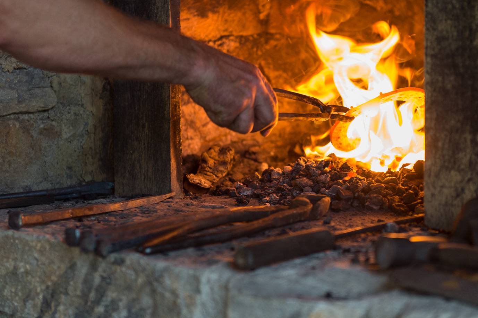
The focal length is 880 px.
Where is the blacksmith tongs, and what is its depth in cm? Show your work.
Location: (315, 102)
Edge pixels: (275, 94), (353, 117)
Size in pixels = sqrt((353 - 275)^2 + (117 - 94)^2) = 81 px
True size: about 10.8 cm
Depth = focal length * true size / size in pixels = 880 * 10.8 / 81 = 117.3 cm
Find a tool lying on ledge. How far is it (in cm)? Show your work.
Location: (174, 229)
Edge pixels: (82, 247), (286, 207)
Size in pixels = sqrt((286 - 82)^2 + (247 - 207)^2) = 208 px
True size: about 21.4 cm
Depth = focal length * true size / size in pixels = 880 * 21.4 / 208 = 90.5 cm
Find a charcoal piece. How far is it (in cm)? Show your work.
Location: (210, 169)
Edge pixels: (188, 191), (231, 148)
Size in pixels = sqrt((231 - 188)^2 + (191 - 148)^2) = 61 px
True size: about 8.8 cm
Depth = focal length * true size / size in pixels = 880 * 8.8 / 61 = 127.0 cm
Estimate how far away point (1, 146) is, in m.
1.122
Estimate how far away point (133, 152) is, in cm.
114.2
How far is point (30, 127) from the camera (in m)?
1.129
